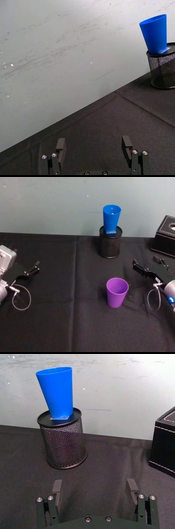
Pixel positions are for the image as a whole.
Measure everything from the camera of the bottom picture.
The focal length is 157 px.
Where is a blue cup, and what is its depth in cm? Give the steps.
Location: (57, 391)
Endpoints: (43, 394), (72, 392)
Size in the image = √((72 − 43)² + (394 − 392)²) = 29 px
True size ≈ 5.1 cm
Depth = focal length × true size / size in the image = 157 × 5.1 / 29 = 27.6 cm
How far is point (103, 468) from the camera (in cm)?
29.8
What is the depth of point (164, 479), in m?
0.259
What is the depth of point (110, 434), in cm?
70.3
